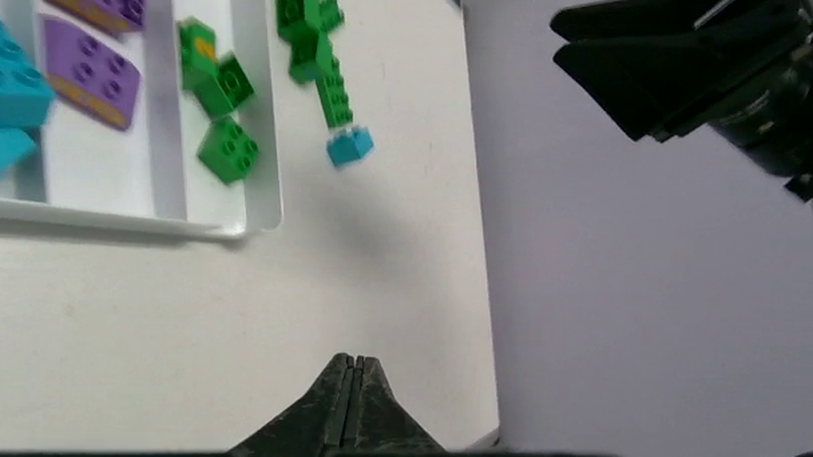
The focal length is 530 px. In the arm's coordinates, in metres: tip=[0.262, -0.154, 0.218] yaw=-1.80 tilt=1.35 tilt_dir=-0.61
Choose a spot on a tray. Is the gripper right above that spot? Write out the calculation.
Tray: at (139, 179)
Where the gripper would land: (0, 395)
Offset right in the picture ≈ 0.050 m
Offset up in the picture ≈ 0.136 m
Picture right, in the arm's axes = (cos(yaw), sin(yaw)) = (cos(-1.80), sin(-1.80)) = (-0.227, -0.974)
Picture up, in the arm's axes = (-sin(yaw), cos(yaw)) = (0.974, -0.227)
Move = offset right × picture right + offset up × picture up = 0.050 × (-0.227, -0.974) + 0.136 × (0.974, -0.227) = (0.121, -0.080) m
New position = tip + move = (0.262, -0.154) + (0.121, -0.080) = (0.383, -0.234) m
Length of the move = √(0.121² + (-0.080)²) = 0.145 m
Lined up (within 0.02 m)? 0.145 ≥ 0.02, so no
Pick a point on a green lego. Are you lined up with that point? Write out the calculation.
Green lego: at (229, 150)
Where the gripper would land: (0, 395)
Offset right in the picture ≈ 0.102 m
Offset up in the picture ≈ 0.177 m
Picture right, in the arm's axes = (cos(yaw), sin(yaw)) = (cos(-1.80), sin(-1.80)) = (-0.227, -0.974)
Picture up, in the arm's axes = (-sin(yaw), cos(yaw)) = (0.974, -0.227)
Move = offset right × picture right + offset up × picture up = 0.102 × (-0.227, -0.974) + 0.177 × (0.974, -0.227) = (0.149, -0.140) m
New position = tip + move = (0.262, -0.154) + (0.149, -0.140) = (0.411, -0.294) m
Length of the move = √(0.149² + (-0.140)²) = 0.204 m
Lined up (within 0.02 m)? 0.204 ≥ 0.02, so no
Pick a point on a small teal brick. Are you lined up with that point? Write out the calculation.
Small teal brick: at (351, 146)
Where the gripper would land: (0, 395)
Offset right in the picture ≈ 0.238 m
Offset up in the picture ≈ 0.249 m
Picture right, in the arm's axes = (cos(yaw), sin(yaw)) = (cos(-1.80), sin(-1.80)) = (-0.227, -0.974)
Picture up, in the arm's axes = (-sin(yaw), cos(yaw)) = (0.974, -0.227)
Move = offset right × picture right + offset up × picture up = 0.238 × (-0.227, -0.974) + 0.249 × (0.974, -0.227) = (0.189, -0.288) m
New position = tip + move = (0.262, -0.154) + (0.189, -0.288) = (0.451, -0.442) m
Length of the move = √(0.189² + (-0.288)²) = 0.344 m
Lined up (within 0.02 m)? 0.344 ≥ 0.02, so no
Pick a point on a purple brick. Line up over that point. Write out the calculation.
Purple brick: at (88, 75)
Where the gripper would land: (0, 395)
Offset right in the picture ≈ 0.000 m
Offset up in the picture ≈ 0.170 m
Picture right, in the arm's axes = (cos(yaw), sin(yaw)) = (cos(-1.80), sin(-1.80)) = (-0.227, -0.974)
Picture up, in the arm's axes = (-sin(yaw), cos(yaw)) = (0.974, -0.227)
Move = offset right × picture right + offset up × picture up = 0.000 × (-0.227, -0.974) + 0.170 × (0.974, -0.227) = (0.166, -0.039) m
New position = tip + move = (0.262, -0.154) + (0.166, -0.039) = (0.428, -0.193) m
Length of the move = √(0.166² + (-0.039)²) = 0.171 m
Lined up to begin with (within 0.02 m)? 0.171 ≥ 0.02, so no
